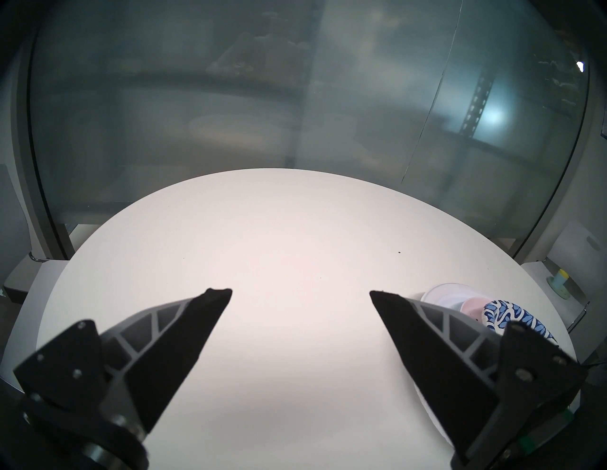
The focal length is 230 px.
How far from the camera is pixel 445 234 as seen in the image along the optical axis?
546 millimetres

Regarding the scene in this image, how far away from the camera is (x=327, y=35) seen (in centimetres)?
57.6

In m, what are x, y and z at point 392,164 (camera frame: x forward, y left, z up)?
(0.869, -0.347, 0.267)

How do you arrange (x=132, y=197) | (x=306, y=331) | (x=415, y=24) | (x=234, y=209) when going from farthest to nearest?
(x=132, y=197), (x=415, y=24), (x=234, y=209), (x=306, y=331)

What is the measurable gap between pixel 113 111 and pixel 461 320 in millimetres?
879

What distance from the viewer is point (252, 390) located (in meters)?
0.198

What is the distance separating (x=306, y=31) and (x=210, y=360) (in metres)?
0.774

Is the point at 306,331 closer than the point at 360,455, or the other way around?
the point at 360,455

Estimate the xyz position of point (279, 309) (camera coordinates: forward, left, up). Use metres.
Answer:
(0.283, 0.028, -0.094)

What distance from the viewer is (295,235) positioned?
419 millimetres

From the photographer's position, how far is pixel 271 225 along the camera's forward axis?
43.2cm

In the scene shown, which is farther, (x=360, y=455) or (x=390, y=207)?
(x=390, y=207)

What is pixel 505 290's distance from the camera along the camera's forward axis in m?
0.400

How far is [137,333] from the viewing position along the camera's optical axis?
6.6 centimetres

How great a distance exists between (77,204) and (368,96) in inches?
42.69

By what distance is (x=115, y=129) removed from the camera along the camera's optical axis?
23.73 inches

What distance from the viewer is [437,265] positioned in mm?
428

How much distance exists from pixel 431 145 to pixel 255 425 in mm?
1003

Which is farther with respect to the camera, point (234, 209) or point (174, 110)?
point (174, 110)

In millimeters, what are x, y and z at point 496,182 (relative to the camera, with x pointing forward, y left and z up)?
(1027, -969, 255)

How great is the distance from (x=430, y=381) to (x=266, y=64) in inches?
29.93

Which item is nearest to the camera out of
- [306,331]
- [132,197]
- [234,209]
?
[306,331]

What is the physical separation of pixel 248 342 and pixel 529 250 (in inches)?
82.04
